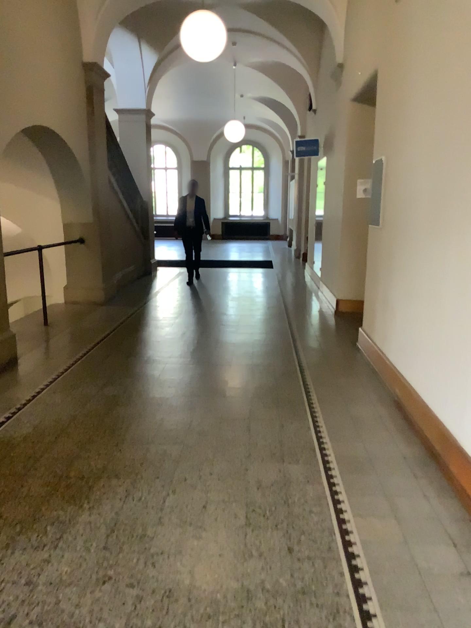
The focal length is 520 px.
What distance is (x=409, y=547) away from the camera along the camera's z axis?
2246 mm

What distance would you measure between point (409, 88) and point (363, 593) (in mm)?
3281

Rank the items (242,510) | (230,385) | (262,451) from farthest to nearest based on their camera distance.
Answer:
1. (230,385)
2. (262,451)
3. (242,510)

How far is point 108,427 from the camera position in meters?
3.44

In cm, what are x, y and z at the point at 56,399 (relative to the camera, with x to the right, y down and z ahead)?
(-135, 70, 393)

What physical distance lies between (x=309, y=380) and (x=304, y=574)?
7.92ft

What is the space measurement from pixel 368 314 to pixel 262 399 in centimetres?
159

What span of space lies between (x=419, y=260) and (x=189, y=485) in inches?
81.0

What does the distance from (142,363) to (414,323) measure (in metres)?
2.47

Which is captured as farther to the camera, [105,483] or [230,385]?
[230,385]

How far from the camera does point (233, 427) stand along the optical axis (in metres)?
3.46

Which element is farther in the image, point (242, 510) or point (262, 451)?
point (262, 451)

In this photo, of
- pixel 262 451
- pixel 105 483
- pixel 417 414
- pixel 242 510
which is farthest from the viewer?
pixel 417 414

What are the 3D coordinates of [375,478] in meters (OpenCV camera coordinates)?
(0.76, 0.93, 2.81)

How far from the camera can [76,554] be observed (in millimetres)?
2178

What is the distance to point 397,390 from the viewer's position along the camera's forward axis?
3.85 m

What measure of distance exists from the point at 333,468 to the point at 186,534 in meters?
0.97

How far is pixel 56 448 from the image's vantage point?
10.3 feet

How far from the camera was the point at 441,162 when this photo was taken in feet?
9.99

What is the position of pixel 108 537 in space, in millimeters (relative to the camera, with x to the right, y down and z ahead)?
(-559, 1016, 2295)

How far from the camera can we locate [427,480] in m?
2.80

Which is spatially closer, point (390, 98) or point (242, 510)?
point (242, 510)

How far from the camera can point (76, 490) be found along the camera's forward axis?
8.74 ft
